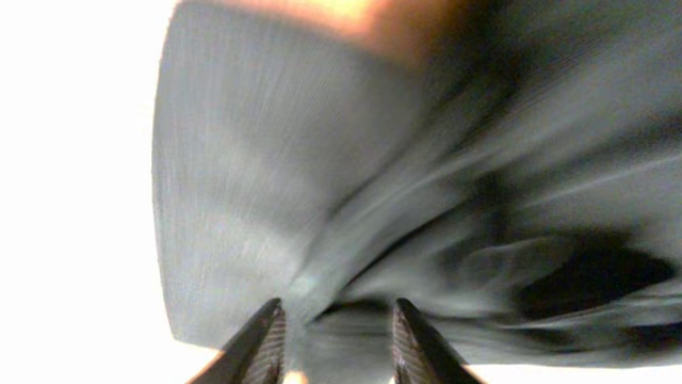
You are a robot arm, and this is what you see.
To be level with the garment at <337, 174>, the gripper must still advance 3.0 centimeters.
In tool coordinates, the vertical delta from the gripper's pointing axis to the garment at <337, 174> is 2.9 centimeters up.
